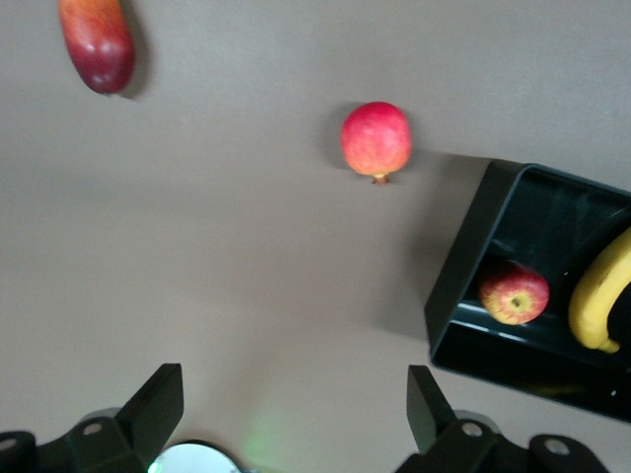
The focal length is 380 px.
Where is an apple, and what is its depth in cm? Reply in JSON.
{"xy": [513, 295], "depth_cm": 43.0}
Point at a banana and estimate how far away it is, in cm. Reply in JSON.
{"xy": [602, 297], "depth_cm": 45.0}
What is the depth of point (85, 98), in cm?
46.2
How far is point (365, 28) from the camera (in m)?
0.407
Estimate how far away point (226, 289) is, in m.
0.538
